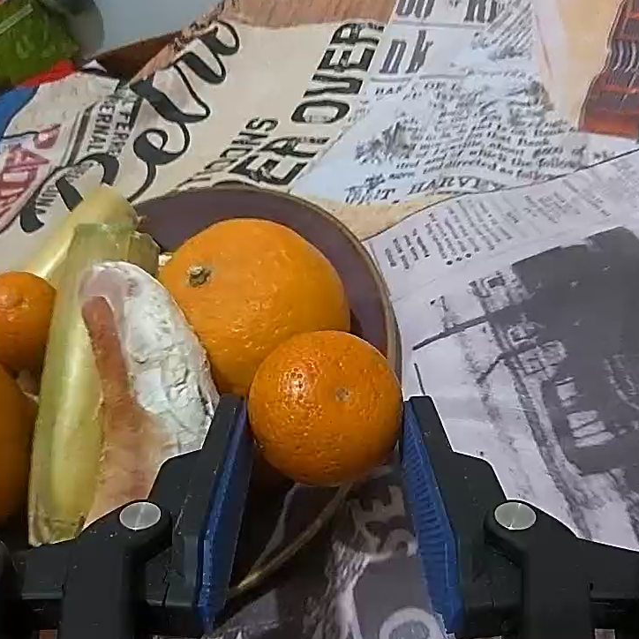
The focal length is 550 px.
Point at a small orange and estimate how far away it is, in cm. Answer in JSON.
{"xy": [324, 399], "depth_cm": 10.6}
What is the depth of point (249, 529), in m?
0.146
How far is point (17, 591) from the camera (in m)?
0.062
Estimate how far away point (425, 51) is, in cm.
38.6
